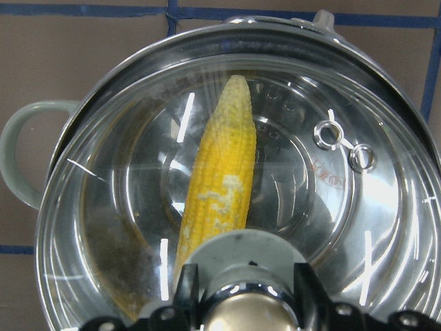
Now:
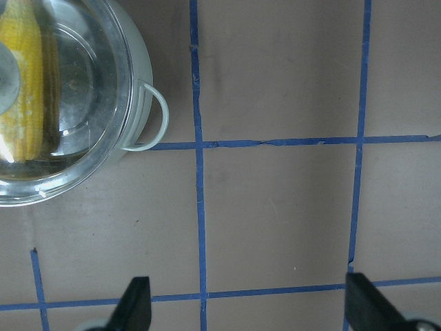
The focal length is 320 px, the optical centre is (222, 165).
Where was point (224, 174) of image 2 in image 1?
hidden
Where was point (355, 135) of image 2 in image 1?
out of view
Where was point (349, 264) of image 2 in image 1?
out of view
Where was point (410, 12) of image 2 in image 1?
out of view
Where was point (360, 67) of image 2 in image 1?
out of view
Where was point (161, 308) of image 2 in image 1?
out of view
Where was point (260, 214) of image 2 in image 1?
out of view
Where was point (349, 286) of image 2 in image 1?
on the gripper
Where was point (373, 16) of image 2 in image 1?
out of view
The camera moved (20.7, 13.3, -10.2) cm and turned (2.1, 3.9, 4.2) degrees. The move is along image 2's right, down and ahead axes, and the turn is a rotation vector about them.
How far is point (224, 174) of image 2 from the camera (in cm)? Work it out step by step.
Same point in image 1: hidden, so can't triangulate
Estimated depth ≈ 46.5 cm
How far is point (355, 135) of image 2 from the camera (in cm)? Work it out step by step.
Same point in image 1: out of view, so can't triangulate
Estimated depth ≈ 46.8 cm
